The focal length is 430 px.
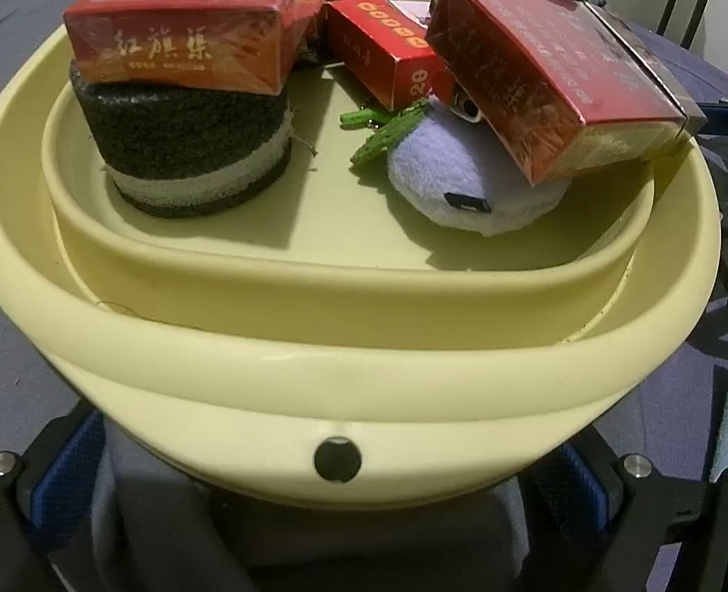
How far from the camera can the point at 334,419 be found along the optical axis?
80 millimetres

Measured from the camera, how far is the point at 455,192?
0.120m

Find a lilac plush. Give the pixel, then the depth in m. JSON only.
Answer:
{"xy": [462, 183], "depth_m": 0.120}

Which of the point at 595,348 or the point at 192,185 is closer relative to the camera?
the point at 595,348

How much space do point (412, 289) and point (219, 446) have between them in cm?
5.4

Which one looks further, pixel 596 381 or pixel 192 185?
pixel 192 185

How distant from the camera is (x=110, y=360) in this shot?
7.8 centimetres

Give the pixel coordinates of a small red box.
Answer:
[378,49]

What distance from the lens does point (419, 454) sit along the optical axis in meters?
0.081

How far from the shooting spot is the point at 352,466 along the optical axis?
79 millimetres

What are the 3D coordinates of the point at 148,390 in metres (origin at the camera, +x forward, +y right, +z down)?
(0.079, -0.044, 0.021)

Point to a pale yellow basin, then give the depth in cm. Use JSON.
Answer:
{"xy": [337, 391], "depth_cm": 7.9}

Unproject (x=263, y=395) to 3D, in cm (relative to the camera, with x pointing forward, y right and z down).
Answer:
(7.9, -1.9, 1.9)

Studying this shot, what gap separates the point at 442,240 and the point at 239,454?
0.094 metres

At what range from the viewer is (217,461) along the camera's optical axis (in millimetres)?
77

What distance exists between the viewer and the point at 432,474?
0.264 feet

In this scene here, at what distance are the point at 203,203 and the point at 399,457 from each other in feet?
0.316

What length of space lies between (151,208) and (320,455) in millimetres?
97

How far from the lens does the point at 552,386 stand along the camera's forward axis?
8.3 cm
